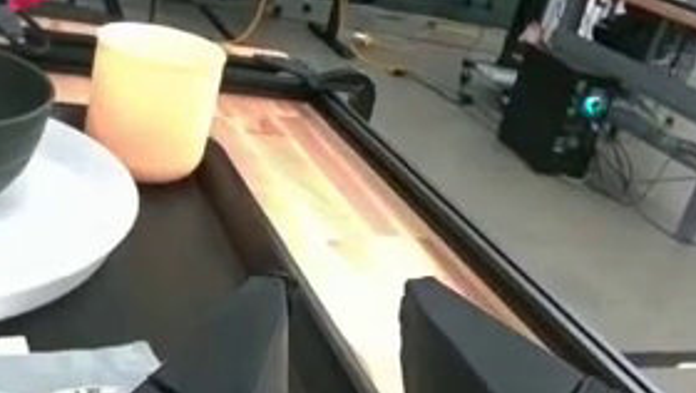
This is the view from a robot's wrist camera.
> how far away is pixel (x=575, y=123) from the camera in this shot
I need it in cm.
343.5 cm
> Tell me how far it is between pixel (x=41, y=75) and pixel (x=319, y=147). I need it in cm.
29.9 cm
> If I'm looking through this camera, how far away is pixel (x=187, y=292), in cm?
42.3 cm
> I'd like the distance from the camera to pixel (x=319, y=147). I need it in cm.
70.2 cm
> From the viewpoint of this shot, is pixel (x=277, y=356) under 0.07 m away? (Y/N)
N
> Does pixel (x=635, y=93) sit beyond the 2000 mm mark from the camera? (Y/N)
Y
